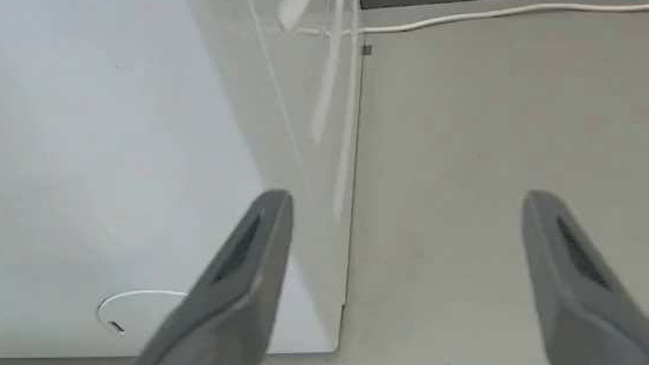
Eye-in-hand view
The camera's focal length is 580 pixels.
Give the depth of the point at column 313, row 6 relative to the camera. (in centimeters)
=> It's 45.0 centimeters away.
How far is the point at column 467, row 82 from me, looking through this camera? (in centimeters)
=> I'd estimate 68.4 centimeters.
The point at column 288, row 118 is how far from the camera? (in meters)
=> I'd say 0.352 meters.
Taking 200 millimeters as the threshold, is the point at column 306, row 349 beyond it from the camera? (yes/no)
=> Yes.
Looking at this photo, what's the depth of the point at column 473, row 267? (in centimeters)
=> Maybe 53.1 centimeters.
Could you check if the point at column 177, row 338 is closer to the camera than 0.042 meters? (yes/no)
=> No.
